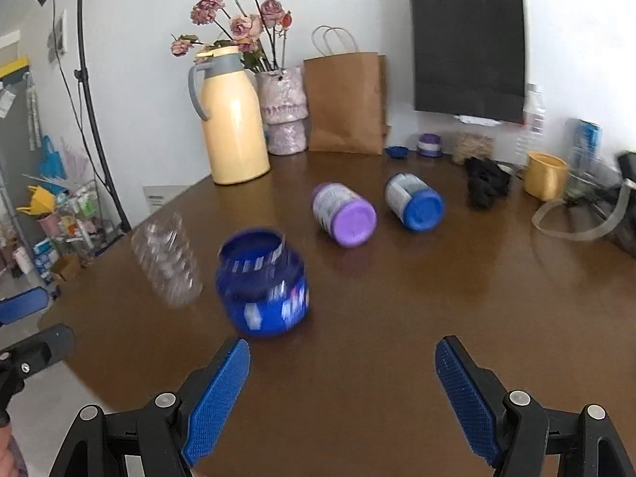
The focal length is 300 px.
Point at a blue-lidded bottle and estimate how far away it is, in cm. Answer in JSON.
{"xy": [415, 203], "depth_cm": 37.3}
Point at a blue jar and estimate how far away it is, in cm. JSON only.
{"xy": [263, 289], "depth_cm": 24.4}
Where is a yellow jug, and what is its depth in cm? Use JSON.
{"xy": [234, 121], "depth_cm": 53.9}
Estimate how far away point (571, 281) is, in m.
0.298
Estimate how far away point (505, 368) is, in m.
0.222
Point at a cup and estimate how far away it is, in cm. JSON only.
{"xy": [169, 265], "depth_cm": 28.0}
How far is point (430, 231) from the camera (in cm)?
40.5
